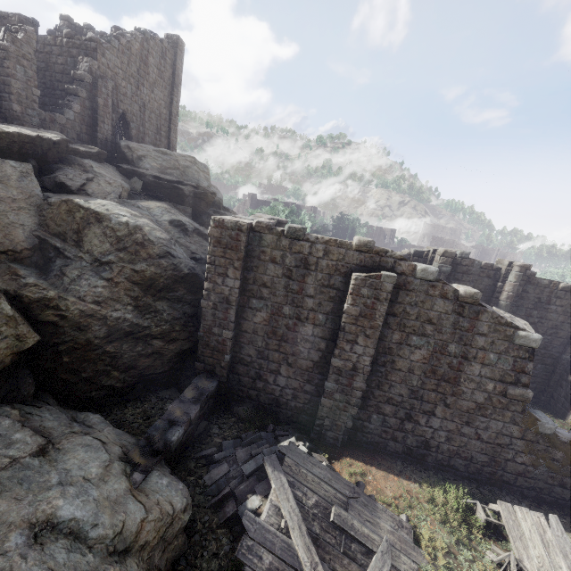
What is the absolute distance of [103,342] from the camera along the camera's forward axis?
987 centimetres

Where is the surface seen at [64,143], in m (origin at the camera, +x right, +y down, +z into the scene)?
(-9.79, -6.31, 12.66)

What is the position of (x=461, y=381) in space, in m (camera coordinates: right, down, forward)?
(6.01, 3.27, 9.74)

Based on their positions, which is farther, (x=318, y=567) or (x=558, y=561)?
(x=558, y=561)

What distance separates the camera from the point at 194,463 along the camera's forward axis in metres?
8.75

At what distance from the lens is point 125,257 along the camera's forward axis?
10312 mm

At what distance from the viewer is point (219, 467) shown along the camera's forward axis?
852 centimetres

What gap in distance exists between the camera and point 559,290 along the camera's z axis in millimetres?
16859

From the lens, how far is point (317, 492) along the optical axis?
7.36 meters

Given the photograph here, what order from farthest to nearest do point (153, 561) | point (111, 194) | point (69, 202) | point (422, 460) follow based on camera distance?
point (111, 194)
point (422, 460)
point (69, 202)
point (153, 561)

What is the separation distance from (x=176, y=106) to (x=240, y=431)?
28477 millimetres

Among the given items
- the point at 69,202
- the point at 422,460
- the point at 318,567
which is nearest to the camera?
the point at 318,567

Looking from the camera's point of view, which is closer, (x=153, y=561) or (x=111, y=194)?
(x=153, y=561)

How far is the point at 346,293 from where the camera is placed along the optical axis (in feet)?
32.0

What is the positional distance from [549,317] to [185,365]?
68.7 feet

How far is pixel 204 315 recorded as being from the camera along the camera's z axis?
10.6m

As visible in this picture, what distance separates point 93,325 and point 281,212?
36.2 m

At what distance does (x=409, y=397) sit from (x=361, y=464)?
292 centimetres

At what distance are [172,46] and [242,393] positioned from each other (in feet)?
96.6

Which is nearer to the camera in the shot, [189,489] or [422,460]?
[189,489]

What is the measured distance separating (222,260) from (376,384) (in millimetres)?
7058

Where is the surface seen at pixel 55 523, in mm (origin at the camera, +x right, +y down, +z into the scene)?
(-4105, 4249, 5102)

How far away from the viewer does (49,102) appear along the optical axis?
59.6 ft
